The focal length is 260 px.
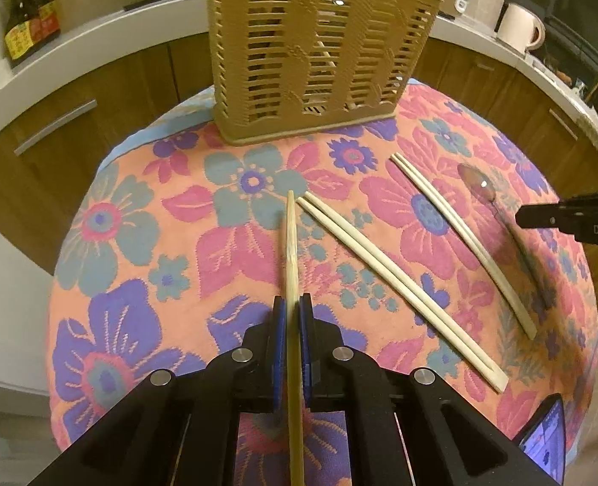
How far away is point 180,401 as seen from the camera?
60mm

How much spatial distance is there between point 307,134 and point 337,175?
5.2 cm

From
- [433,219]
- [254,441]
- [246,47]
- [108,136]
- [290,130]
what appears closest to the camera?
[254,441]

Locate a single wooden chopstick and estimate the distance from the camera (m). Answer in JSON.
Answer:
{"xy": [291, 250], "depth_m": 0.148}

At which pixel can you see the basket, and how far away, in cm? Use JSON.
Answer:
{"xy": [315, 51], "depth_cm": 14.4}

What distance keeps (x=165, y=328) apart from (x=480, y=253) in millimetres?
224

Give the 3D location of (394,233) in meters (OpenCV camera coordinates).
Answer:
(0.066, -0.006, 0.170)

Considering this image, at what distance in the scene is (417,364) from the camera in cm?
12.9

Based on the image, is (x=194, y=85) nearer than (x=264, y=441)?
No

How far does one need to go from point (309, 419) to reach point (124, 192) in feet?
0.634

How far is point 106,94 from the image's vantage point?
0.705 ft

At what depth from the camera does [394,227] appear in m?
0.173

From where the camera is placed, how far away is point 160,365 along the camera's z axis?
0.113 m

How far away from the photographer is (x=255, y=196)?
172 mm

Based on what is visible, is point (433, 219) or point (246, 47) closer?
point (246, 47)

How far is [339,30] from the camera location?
13.3 cm

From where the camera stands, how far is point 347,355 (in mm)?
78

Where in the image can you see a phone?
(547, 443)

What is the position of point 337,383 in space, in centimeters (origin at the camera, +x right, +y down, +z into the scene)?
(1.2, 4.3, 7.1)

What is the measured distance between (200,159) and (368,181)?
0.131 metres
